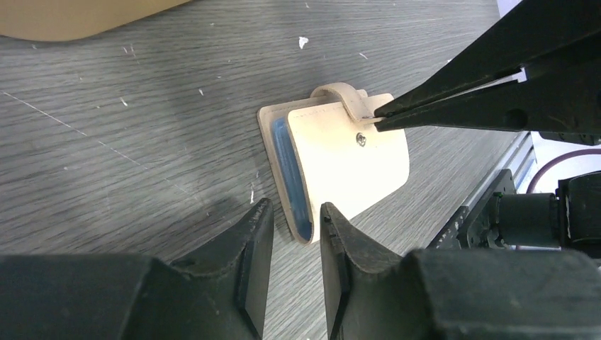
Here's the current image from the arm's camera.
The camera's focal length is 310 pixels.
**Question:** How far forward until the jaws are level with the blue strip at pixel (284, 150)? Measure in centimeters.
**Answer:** 3.4 centimeters more.

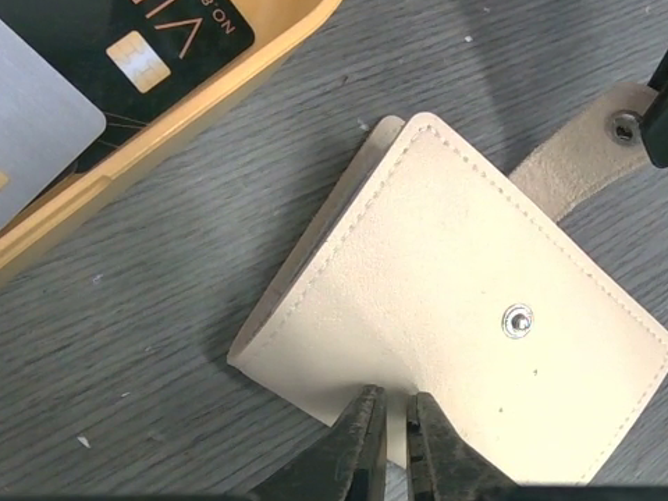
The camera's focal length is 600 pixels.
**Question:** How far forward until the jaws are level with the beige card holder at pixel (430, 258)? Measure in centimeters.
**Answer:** 2.1 centimeters more.

